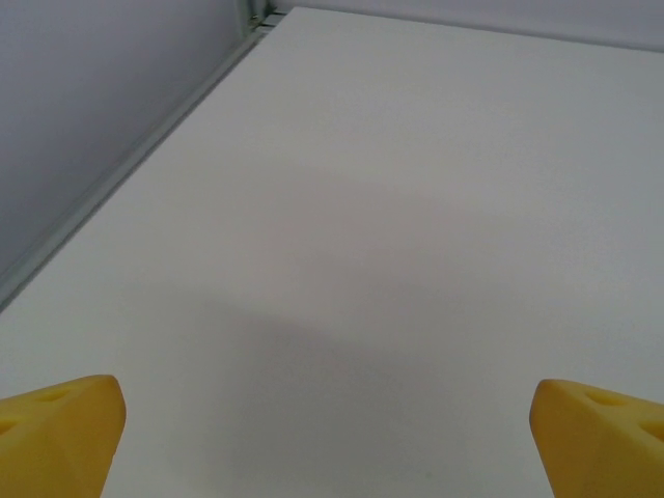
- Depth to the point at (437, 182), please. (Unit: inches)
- 10.9 in.
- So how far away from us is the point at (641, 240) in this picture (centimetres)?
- 24.4 cm.
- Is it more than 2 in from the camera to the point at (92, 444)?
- Yep.
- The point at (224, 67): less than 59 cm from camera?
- Yep.
